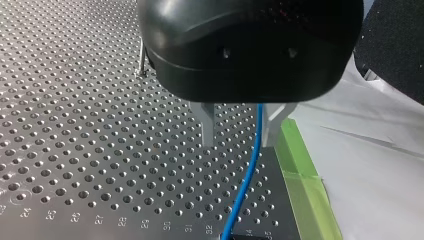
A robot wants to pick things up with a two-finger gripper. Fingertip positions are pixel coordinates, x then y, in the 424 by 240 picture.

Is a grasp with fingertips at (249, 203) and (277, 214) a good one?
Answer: No

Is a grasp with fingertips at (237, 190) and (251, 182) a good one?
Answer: No

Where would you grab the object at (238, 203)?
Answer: [[233, 179], [257, 189]]

